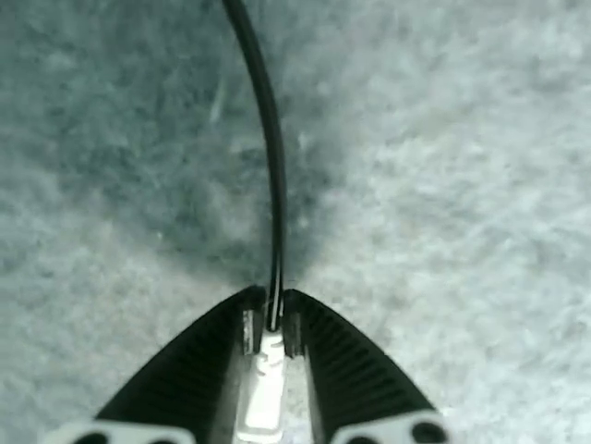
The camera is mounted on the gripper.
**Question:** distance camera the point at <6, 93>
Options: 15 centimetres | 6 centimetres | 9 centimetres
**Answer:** 9 centimetres

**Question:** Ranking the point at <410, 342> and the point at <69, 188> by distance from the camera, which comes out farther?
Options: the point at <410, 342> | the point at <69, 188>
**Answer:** the point at <410, 342>

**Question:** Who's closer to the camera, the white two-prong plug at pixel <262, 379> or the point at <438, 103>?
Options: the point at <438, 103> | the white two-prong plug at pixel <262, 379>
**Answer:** the point at <438, 103>

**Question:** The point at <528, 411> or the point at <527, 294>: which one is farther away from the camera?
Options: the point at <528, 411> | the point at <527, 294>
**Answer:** the point at <528, 411>

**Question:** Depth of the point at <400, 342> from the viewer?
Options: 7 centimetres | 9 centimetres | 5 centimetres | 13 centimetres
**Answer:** 13 centimetres

